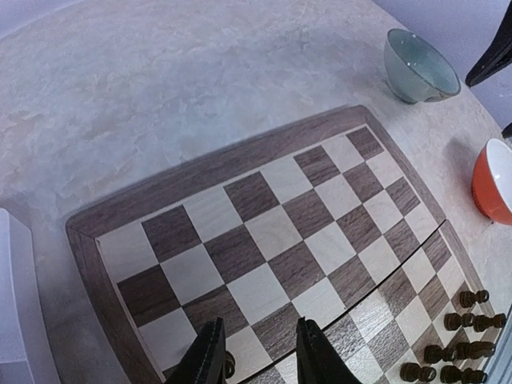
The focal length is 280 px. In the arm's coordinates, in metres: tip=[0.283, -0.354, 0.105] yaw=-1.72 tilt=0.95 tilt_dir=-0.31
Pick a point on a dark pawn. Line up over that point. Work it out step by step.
Dark pawn: at (411, 372)
Going straight down, the gripper lands at: (234, 330)
Error right in the image ≈ 0.124 m
Error up in the image ≈ -0.045 m
Image right, in the arm's axes = (cos(yaw), sin(yaw)) = (cos(-1.72), sin(-1.72)) = (-0.149, -0.989)
Image up, in the arm's axes = (-sin(yaw), cos(yaw)) = (0.989, -0.149)
Move = error right · image right + error up · image up = 0.124 · (-0.149, -0.989) + (-0.045) · (0.989, -0.149) = (-0.063, -0.116) m
New position = tip + move = (0.283, -0.354) + (-0.063, -0.116) = (0.220, -0.470) m
Distance to move = √((-0.063)² + (-0.116)²) = 0.132 m
Lined up already (within 0.02 m)? 0.132 ≥ 0.02, so no
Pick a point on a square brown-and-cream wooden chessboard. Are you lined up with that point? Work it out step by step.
Square brown-and-cream wooden chessboard: at (310, 220)
Going straight down, the gripper lands at: (234, 330)
Error right in the image ≈ 0.053 m
Error up in the image ≈ 0.075 m
Image right, in the arm's axes = (cos(yaw), sin(yaw)) = (cos(-1.72), sin(-1.72)) = (-0.149, -0.989)
Image up, in the arm's axes = (-sin(yaw), cos(yaw)) = (0.989, -0.149)
Move = error right · image right + error up · image up = 0.053 · (-0.149, -0.989) + 0.075 · (0.989, -0.149) = (0.066, -0.064) m
New position = tip + move = (0.283, -0.354) + (0.066, -0.064) = (0.349, -0.418) m
Distance to move = √(0.066² + (-0.064)²) = 0.092 m
Lined up (within 0.02 m)? 0.092 ≥ 0.02, so no
